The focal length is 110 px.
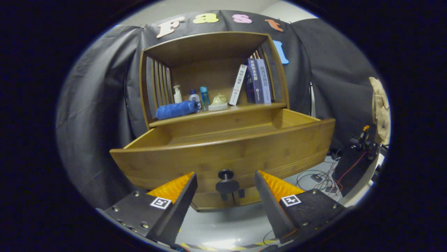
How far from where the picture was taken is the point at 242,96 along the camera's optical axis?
26.59 inches

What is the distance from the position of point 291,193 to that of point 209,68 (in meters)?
0.772

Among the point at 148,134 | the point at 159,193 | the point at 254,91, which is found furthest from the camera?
the point at 254,91

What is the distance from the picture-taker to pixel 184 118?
37.0 centimetres

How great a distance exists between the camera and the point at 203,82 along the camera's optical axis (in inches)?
25.39

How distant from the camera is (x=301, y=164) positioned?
20.8 centimetres

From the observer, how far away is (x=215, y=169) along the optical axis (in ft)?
0.619

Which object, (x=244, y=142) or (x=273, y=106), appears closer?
(x=244, y=142)

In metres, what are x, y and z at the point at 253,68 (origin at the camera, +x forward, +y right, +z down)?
(0.452, 0.128, -0.333)

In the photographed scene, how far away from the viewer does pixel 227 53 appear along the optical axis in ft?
1.726

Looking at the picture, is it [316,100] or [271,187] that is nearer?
[271,187]

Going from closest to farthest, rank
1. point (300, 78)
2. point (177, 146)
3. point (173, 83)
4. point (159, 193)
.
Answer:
point (159, 193), point (177, 146), point (173, 83), point (300, 78)

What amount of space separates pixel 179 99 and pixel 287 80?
2.672ft

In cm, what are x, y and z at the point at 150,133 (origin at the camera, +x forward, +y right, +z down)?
(33.6, -26.3, 1.1)

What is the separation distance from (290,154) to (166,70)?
2.582 ft

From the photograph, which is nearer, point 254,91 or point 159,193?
point 159,193

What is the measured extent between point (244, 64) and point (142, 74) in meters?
0.494

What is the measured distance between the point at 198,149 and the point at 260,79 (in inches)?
17.84

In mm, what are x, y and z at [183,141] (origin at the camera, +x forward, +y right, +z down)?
(459, -179, 52)

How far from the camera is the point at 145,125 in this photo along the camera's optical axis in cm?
64.1

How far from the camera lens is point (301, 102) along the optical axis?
0.815 m

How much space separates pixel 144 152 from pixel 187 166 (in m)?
0.089

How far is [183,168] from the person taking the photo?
185 mm
